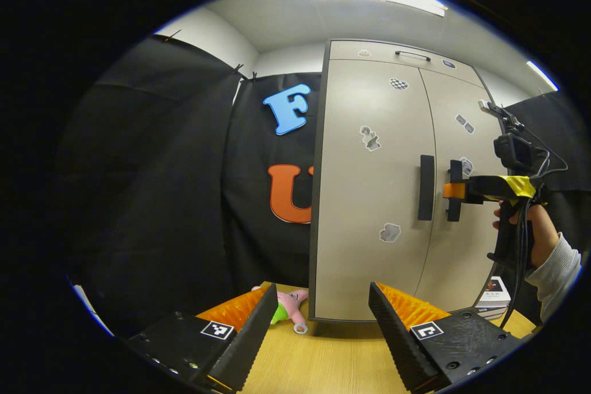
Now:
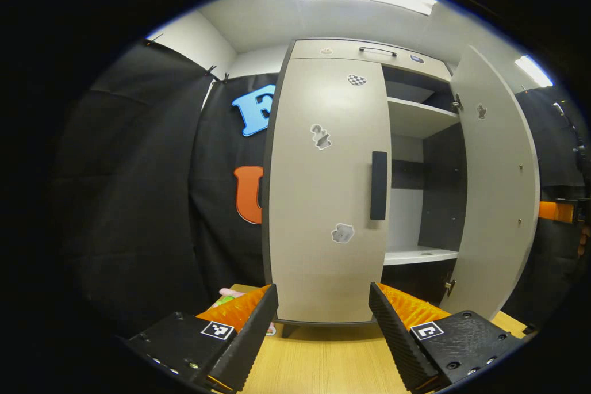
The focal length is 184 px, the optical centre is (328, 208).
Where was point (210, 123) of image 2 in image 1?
[241, 121]
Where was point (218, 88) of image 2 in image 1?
[247, 87]
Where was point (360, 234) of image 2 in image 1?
[406, 234]
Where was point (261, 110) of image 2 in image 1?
[294, 109]
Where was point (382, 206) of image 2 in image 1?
[429, 207]
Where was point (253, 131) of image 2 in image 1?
[287, 130]
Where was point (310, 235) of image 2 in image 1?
[359, 235]
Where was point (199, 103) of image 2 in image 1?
[228, 101]
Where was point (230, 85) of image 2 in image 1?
[259, 84]
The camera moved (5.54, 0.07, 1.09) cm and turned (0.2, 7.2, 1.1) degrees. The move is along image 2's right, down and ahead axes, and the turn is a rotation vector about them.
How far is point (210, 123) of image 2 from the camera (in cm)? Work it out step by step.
Same point in image 1: (241, 121)
Lens distortion: too large to triangulate
Estimated depth ≈ 74.5 cm
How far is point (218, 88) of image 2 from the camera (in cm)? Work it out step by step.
Same point in image 1: (247, 87)
Lens distortion: too large to triangulate
Estimated depth ≈ 72.3 cm
